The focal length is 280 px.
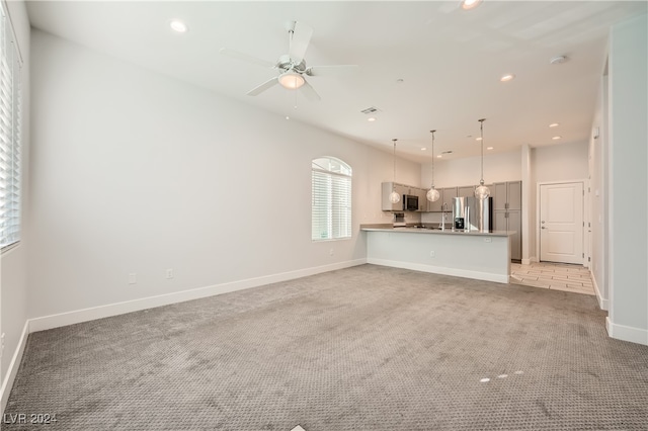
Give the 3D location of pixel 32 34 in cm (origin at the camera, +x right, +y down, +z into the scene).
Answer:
(-302, -187, 289)

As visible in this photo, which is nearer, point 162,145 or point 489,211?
point 162,145

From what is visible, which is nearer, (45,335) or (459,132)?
(45,335)

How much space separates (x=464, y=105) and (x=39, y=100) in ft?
18.5

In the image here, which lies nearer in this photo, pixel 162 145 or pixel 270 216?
pixel 162 145

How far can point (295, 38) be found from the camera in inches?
96.0

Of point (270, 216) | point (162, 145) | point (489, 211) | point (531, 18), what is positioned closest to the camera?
point (531, 18)

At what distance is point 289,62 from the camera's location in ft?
8.86

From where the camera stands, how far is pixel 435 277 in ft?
18.1

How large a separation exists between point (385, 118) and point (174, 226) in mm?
4073

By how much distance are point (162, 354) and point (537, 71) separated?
524cm

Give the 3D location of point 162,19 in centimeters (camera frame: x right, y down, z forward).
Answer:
(-157, -190, 271)

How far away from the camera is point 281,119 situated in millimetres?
5230

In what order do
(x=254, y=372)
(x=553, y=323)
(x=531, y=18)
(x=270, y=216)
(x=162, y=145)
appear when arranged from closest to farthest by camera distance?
1. (x=254, y=372)
2. (x=531, y=18)
3. (x=553, y=323)
4. (x=162, y=145)
5. (x=270, y=216)

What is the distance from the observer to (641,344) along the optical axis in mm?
2574

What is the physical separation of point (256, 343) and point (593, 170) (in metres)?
5.84

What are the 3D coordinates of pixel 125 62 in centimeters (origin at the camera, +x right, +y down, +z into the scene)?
(-246, -190, 344)

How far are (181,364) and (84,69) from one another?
3397mm

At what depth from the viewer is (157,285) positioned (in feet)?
12.1

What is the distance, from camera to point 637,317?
8.57 feet

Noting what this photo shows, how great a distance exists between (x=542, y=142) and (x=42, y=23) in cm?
919

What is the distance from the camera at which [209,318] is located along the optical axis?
3299mm

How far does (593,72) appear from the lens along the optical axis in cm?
355
